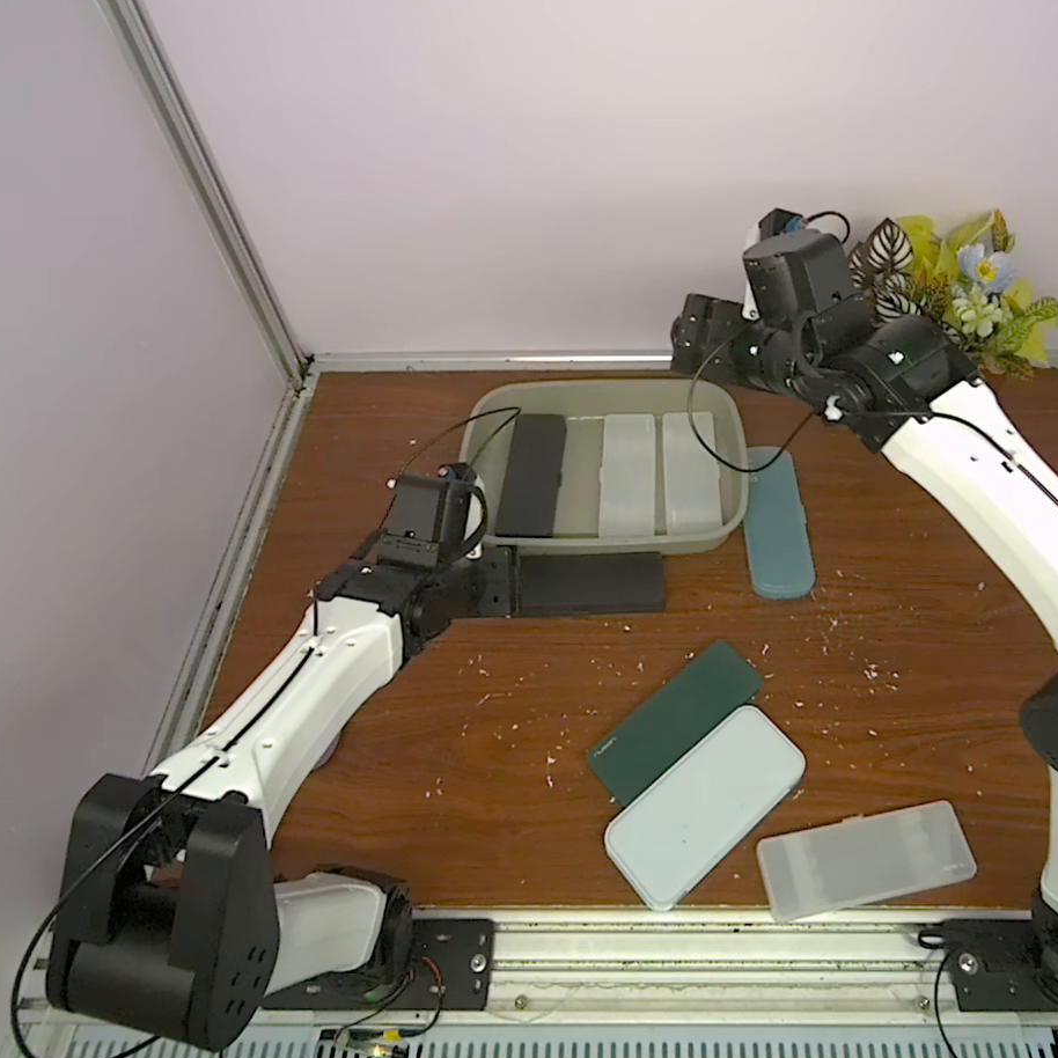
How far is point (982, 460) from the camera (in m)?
0.508
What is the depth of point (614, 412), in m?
1.138
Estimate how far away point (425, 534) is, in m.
0.674
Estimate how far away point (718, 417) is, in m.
1.130
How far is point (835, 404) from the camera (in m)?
0.541
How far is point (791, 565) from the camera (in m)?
1.002
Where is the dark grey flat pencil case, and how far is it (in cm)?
(625, 580), 99.0 cm
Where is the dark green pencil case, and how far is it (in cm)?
(700, 699), 89.8 cm
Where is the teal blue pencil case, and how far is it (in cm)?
(777, 522), 104.4 cm
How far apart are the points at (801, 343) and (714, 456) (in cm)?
12.3
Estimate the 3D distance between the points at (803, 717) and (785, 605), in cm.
13.2
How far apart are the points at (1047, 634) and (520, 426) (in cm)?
76.1
